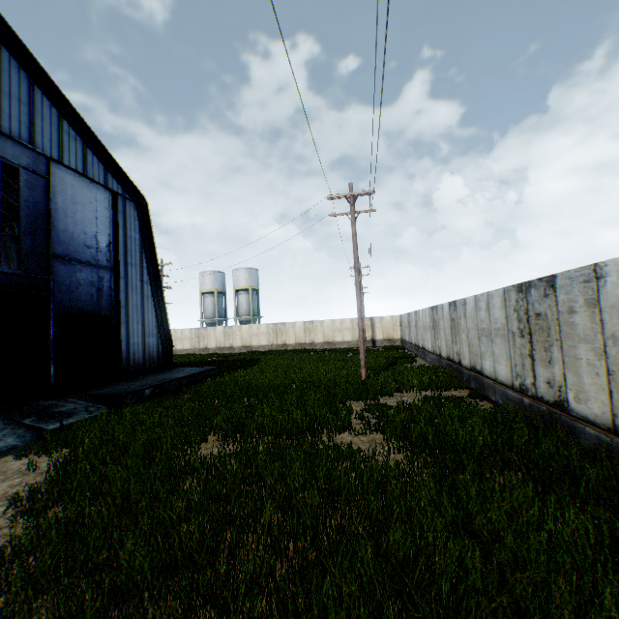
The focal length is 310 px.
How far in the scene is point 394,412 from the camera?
334 inches

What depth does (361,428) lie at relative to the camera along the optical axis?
27.1 feet

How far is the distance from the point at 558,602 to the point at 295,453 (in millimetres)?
5063

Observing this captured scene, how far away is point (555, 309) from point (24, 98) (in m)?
20.5

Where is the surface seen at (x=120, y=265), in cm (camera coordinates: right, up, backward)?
(-1074, 250, -1758)

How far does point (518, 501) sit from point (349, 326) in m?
34.3

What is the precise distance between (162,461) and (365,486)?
14.4 ft

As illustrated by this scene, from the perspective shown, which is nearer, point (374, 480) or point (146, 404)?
point (374, 480)

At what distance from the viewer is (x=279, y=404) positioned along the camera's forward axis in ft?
33.0

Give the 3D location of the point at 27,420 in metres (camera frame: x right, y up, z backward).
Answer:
(-9.34, -3.67, -10.26)

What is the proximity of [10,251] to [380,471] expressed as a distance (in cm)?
2862

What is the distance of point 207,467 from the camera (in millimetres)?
5926

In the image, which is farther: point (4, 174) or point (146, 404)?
point (4, 174)

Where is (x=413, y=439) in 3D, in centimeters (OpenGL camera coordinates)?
(240, -300, -715)

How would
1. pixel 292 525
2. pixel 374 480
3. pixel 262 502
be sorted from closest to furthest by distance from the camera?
pixel 292 525 < pixel 262 502 < pixel 374 480

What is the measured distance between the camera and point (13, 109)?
12.6 meters

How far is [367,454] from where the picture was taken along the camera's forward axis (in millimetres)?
7094

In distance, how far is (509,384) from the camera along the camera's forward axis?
29.7ft

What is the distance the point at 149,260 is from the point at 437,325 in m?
18.3

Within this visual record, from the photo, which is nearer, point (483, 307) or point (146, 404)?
point (483, 307)

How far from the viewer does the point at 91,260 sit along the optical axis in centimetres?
1570

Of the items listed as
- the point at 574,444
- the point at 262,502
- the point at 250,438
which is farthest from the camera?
the point at 250,438

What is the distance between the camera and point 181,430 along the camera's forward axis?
8.80m
